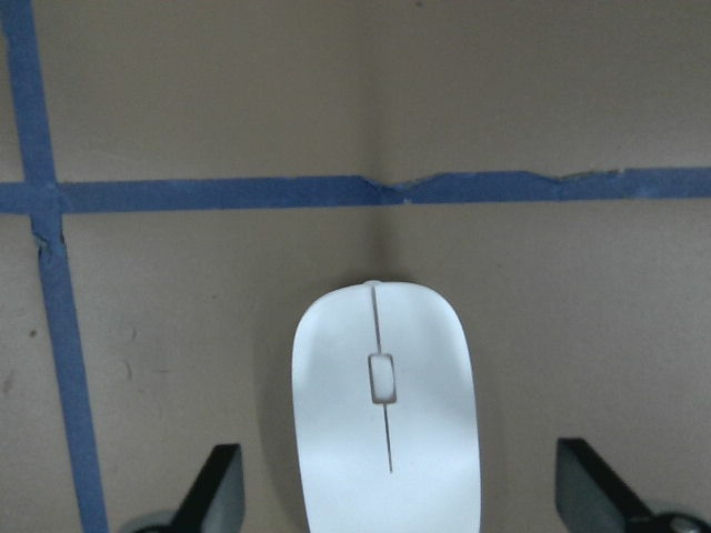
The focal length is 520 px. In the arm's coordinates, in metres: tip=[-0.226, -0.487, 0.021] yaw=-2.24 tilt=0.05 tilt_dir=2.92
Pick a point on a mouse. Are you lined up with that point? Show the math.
Mouse: pixel (383, 378)
Spot straight below the gripper: (395, 448)
Gap right in the picture ≈ -0.003 m
Gap up in the picture ≈ 0.023 m
Picture right, in the arm's axes = (cos(yaw), sin(yaw)) = (cos(-2.24), sin(-2.24)) = (-0.620, -0.784)
Picture up, in the arm's axes = (-sin(yaw), cos(yaw)) = (0.784, -0.620)
Move = gap right * picture right + gap up * picture up = -0.003 * (-0.620, -0.784) + 0.023 * (0.784, -0.620) = (0.020, -0.012) m
Goal = tip + move = (-0.226, -0.487) + (0.020, -0.012) = (-0.206, -0.499) m
Distance to move = sqrt(0.020^2 + (-0.012)^2) = 0.023 m
Lined up (within 0.02 m)? 0.023 >= 0.02, so no
